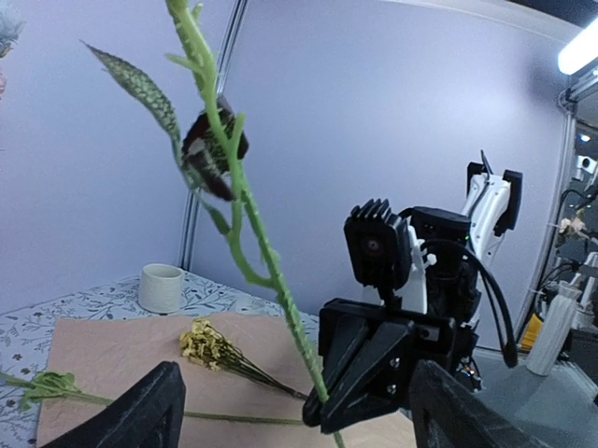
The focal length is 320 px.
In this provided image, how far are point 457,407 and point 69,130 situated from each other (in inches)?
27.24

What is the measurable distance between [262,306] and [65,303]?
48.0 centimetres

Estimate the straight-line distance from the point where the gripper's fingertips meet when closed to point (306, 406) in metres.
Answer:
0.08

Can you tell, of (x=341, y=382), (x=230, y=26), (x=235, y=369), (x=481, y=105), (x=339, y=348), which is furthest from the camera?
(x=230, y=26)

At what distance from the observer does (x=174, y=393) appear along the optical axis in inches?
3.41

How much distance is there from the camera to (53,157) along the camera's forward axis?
482mm

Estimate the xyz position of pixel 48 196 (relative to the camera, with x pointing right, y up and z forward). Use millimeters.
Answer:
(-482, 46, 489)

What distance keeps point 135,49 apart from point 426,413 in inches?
31.30

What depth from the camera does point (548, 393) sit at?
51.0 cm

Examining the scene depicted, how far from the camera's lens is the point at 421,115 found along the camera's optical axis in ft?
2.49

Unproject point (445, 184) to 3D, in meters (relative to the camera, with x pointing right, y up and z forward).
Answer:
(0.382, 0.092, 0.754)

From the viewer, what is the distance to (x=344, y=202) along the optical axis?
839mm

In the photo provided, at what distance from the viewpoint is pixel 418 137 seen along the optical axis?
767 mm

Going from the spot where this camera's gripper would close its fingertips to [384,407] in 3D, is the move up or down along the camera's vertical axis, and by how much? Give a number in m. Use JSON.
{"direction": "down", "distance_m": 0.069}

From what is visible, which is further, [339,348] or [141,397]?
[339,348]

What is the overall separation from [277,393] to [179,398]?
43.5cm

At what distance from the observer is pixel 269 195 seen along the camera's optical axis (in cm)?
90.1

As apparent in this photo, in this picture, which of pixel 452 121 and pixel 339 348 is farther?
pixel 452 121

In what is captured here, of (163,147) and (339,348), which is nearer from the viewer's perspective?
(339,348)

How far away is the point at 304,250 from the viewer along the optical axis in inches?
34.73

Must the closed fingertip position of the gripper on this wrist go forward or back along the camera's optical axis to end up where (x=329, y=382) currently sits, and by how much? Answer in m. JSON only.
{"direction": "forward", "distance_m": 0.068}

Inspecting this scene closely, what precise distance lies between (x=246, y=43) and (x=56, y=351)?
954 millimetres

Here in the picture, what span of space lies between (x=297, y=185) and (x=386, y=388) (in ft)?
2.38

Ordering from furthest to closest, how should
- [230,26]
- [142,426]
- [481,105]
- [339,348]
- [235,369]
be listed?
[230,26] > [481,105] > [235,369] > [339,348] > [142,426]

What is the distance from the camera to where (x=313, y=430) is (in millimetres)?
390

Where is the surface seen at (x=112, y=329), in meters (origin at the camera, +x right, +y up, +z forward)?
(-0.348, -0.209, 0.512)

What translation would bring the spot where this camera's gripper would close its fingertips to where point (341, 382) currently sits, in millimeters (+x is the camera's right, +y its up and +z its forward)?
(25, -39, 67)
